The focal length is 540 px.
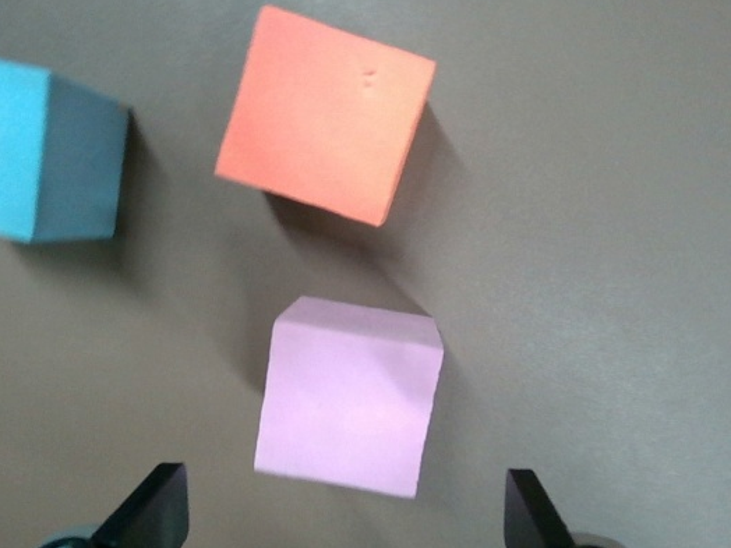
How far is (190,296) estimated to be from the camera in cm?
26.0

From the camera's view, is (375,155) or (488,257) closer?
(375,155)

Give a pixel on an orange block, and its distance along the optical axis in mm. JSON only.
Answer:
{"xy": [324, 113], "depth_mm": 188}

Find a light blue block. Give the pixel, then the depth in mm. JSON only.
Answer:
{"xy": [16, 145], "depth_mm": 199}

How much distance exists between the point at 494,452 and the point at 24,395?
0.771 feet

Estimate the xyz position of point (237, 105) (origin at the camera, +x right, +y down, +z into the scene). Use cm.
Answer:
(-4.4, -5.8, 19.0)

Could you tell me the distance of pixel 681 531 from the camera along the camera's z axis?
0.832ft

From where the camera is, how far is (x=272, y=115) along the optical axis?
189 mm

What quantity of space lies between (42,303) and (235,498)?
135 millimetres

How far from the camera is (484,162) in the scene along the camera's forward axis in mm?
243

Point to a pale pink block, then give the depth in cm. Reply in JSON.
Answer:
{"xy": [350, 396], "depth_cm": 19.8}

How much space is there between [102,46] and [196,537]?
0.241 metres

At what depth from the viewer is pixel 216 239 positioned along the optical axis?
25.6 cm

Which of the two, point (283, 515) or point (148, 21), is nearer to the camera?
point (148, 21)

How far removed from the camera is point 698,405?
246 mm

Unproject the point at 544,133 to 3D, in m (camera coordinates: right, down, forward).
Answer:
(0.080, -0.062, 0.239)

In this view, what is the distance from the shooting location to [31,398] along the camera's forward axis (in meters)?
0.271

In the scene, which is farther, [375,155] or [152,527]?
[375,155]

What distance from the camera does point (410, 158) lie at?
24.5cm

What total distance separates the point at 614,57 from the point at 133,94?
216 mm
